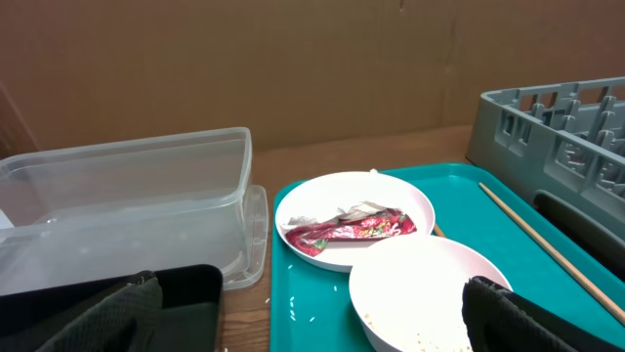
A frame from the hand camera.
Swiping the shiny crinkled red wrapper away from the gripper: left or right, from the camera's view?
Right
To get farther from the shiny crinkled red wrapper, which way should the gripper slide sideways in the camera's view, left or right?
Left
